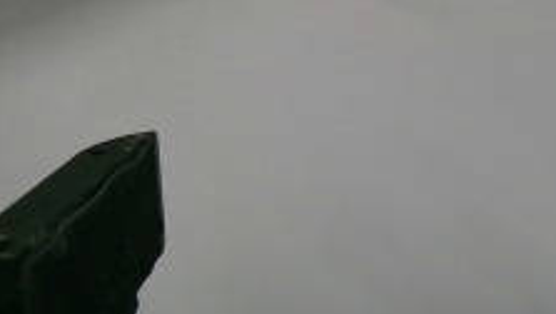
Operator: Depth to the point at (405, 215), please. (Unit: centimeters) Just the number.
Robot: 19.7
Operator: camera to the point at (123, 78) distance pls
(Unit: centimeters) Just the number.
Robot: 28.6
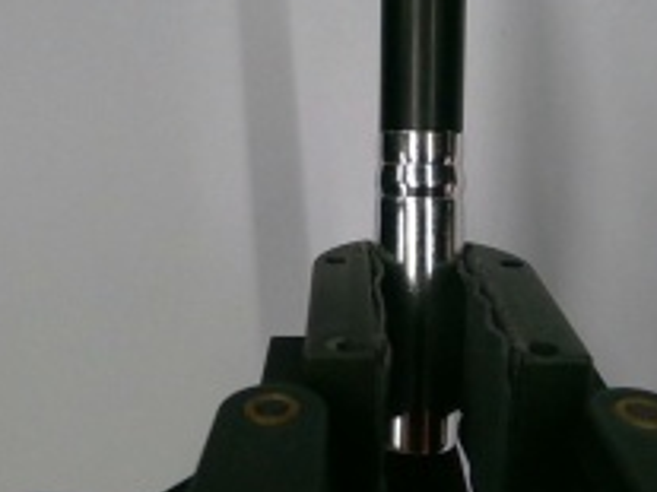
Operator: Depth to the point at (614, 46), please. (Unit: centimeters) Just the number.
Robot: 17.2
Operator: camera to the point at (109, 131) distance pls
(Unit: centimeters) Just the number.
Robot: 17.6
